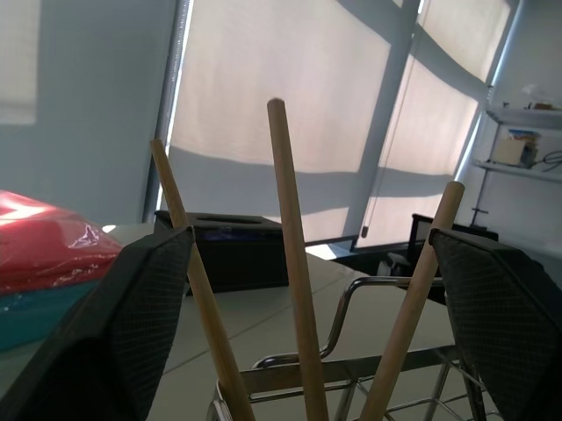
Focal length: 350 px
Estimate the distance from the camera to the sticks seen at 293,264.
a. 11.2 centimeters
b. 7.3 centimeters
a
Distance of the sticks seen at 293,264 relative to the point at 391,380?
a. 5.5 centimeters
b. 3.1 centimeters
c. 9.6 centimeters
a
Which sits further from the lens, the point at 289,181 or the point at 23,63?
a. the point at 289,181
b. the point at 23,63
b
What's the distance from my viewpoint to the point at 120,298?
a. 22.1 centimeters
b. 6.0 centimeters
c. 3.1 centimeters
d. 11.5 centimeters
b
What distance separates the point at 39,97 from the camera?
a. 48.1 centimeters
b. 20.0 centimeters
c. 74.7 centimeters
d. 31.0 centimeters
c
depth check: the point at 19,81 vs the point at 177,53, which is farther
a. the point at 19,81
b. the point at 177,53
b
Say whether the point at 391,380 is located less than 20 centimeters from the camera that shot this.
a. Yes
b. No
a
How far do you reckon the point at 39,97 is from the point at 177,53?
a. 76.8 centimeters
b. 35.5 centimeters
b
